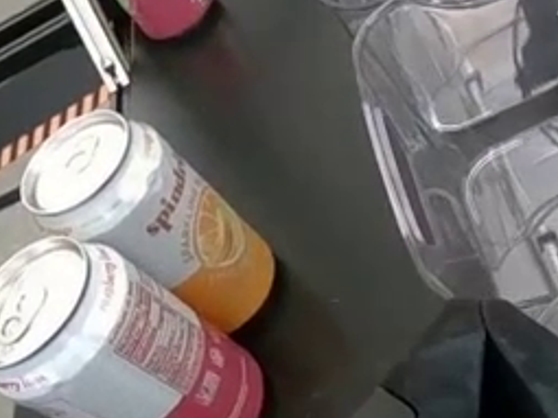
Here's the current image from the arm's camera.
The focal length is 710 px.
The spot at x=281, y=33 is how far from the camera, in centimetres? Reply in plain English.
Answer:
From the viewpoint of this photo, the spot at x=281, y=33 is 54.9 centimetres away.
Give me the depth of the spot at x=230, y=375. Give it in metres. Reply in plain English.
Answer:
Relative to the camera, the spot at x=230, y=375 sits at a depth of 0.338 metres.
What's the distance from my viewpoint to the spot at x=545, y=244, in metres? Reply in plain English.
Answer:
Along the camera's viewing axis, the spot at x=545, y=244 is 0.326 metres out.
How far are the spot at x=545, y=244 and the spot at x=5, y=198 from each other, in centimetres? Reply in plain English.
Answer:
The direct distance between the spot at x=545, y=244 and the spot at x=5, y=198 works out to 232.5 centimetres.
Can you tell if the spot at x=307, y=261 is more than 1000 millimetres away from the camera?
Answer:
no
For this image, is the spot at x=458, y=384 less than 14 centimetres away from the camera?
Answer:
yes
